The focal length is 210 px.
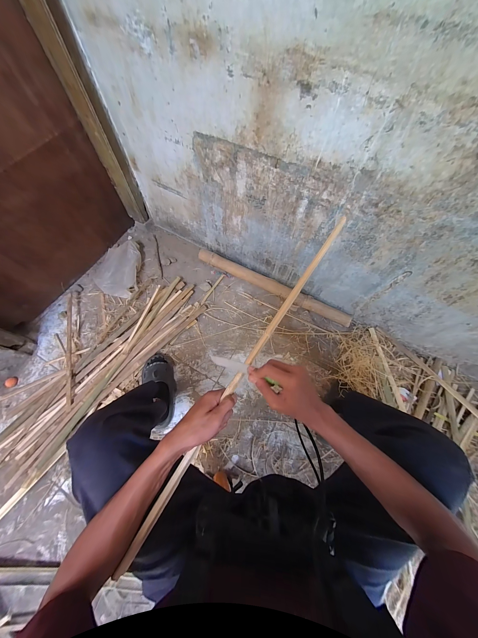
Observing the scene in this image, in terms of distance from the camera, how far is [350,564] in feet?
1.394

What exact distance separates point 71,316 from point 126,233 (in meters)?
0.583

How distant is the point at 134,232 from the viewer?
1306mm

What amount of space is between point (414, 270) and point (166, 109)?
3.257 feet

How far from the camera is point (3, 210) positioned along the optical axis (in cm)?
78.6

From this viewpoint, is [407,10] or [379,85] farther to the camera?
[379,85]

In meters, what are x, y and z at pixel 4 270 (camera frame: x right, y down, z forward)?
(-0.949, -0.195, 0.864)

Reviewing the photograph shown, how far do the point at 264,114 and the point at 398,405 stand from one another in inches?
45.99

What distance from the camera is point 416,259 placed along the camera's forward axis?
69.2cm

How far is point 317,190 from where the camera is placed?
67.1 cm

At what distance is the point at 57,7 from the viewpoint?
0.609 metres

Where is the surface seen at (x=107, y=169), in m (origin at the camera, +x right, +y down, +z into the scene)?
(-0.629, -0.715, 1.019)

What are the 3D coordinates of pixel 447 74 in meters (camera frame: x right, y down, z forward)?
(0.384, -0.449, 0.393)

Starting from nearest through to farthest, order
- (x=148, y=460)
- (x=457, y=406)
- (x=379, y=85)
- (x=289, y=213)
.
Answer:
1. (x=148, y=460)
2. (x=379, y=85)
3. (x=289, y=213)
4. (x=457, y=406)

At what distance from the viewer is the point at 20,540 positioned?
2.515ft

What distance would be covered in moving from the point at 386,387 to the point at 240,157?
3.525 feet

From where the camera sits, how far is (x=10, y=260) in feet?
2.835

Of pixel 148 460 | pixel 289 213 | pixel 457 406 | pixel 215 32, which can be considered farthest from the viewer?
pixel 457 406

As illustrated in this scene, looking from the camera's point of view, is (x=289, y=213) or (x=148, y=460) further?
(x=289, y=213)

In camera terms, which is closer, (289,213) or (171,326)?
(289,213)

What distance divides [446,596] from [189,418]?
40.2cm

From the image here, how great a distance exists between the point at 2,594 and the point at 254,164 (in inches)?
64.50

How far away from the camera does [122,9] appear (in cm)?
55.5
